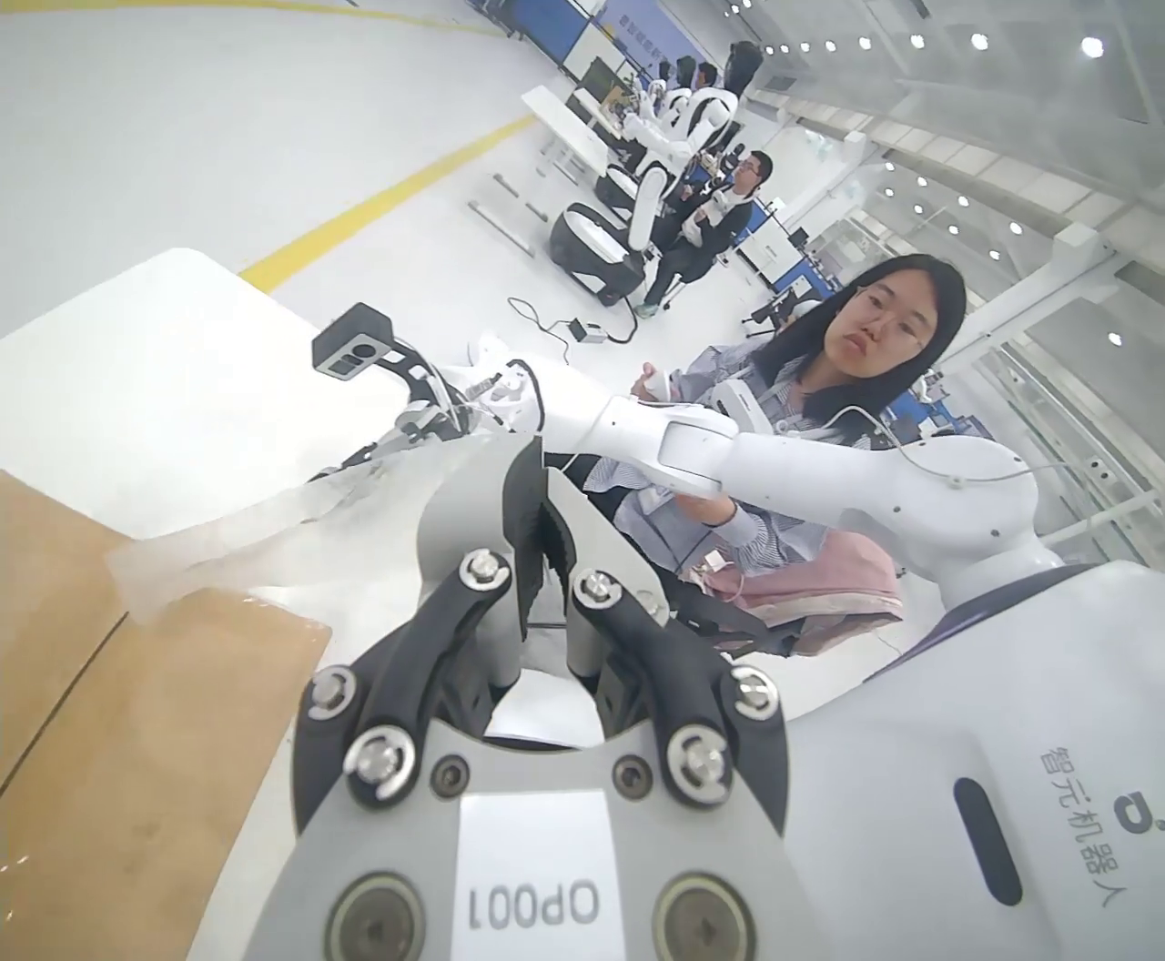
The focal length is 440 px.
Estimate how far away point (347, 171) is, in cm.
207.1
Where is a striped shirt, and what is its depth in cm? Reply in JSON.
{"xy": [681, 541], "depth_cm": 97.0}
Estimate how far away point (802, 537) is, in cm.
82.0
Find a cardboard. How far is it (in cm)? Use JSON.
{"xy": [123, 809], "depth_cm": 20.9}
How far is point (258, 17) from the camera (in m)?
2.288
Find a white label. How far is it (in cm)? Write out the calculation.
Pixel: (535, 889)
Endpoints: (456, 875), (616, 875)
Size in pixels = 616 − 456 = 160 px
Actual size ≈ 1.9 cm
Distance = focal length × actual size ÷ size in pixels = 440 × 1.9 ÷ 160 = 5.2 cm
